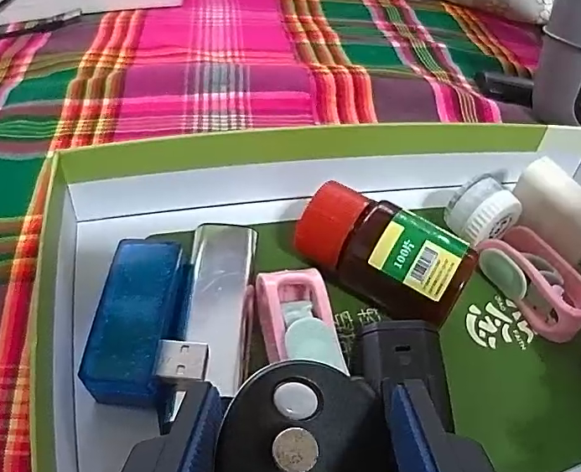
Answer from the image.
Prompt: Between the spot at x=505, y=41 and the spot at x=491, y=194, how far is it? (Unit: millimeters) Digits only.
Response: 255

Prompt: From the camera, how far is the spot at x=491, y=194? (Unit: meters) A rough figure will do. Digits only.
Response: 0.18

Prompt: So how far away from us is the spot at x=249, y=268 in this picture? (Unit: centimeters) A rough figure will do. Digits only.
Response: 17

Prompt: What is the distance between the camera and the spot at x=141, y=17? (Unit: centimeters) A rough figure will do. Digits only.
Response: 32

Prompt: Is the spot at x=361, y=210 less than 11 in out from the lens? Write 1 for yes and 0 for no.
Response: 1

